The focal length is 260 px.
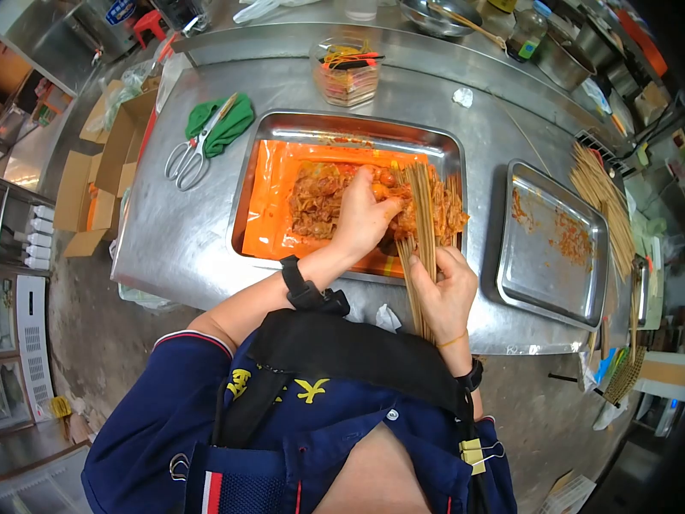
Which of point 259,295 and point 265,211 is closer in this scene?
point 259,295

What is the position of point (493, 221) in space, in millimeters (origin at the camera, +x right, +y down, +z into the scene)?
(305, -70, 465)

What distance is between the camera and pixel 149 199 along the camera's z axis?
0.45 metres

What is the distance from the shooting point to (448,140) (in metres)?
0.45

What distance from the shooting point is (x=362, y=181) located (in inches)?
11.92

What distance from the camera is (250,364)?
195 mm

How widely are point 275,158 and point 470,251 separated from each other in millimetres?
396

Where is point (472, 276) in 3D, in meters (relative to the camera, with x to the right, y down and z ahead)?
(0.154, 0.023, 0.284)

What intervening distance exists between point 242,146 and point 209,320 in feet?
1.16

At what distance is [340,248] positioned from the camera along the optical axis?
0.29 meters

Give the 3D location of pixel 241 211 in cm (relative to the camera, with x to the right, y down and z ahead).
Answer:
(-17.2, -7.9, 42.6)

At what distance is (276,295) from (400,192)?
0.638 feet

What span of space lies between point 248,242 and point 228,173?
0.506ft

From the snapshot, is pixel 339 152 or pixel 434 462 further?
pixel 339 152

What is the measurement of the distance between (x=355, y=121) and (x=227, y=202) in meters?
0.28

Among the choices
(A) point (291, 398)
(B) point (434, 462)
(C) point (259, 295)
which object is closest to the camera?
(B) point (434, 462)

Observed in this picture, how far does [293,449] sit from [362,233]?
0.22 meters

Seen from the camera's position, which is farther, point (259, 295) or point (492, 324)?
point (492, 324)

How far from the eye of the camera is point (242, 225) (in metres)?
0.42

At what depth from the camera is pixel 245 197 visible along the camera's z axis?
1.402 ft

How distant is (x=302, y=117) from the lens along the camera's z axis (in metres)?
0.45

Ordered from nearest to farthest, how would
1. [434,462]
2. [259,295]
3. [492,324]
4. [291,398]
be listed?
[434,462], [291,398], [259,295], [492,324]

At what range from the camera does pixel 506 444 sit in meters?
0.93
